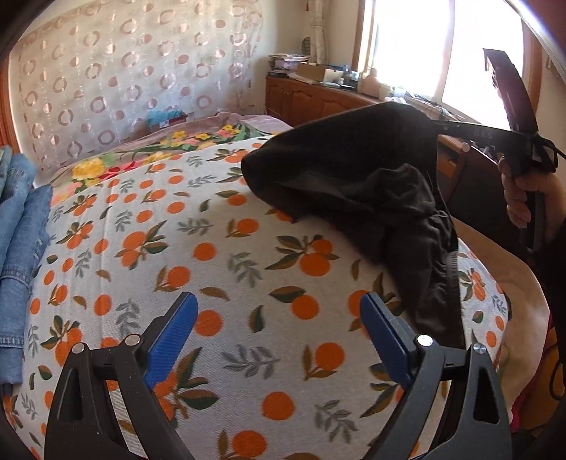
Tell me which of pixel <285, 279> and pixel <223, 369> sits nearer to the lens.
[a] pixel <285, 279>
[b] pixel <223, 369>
b
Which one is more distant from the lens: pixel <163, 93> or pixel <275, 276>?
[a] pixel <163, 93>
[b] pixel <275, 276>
a
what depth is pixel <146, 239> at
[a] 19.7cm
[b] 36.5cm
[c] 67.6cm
a
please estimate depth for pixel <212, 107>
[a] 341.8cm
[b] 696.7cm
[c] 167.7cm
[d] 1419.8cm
c
